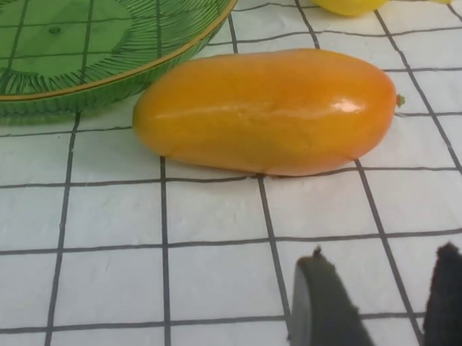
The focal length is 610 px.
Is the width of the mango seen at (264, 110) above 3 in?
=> No.
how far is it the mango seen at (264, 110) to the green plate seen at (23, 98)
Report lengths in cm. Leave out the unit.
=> 11.8
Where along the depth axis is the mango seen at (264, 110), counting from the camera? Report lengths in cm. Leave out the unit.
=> 26.5
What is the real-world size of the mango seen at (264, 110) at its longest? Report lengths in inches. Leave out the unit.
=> 4.7
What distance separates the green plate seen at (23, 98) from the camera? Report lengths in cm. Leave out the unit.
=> 30.1
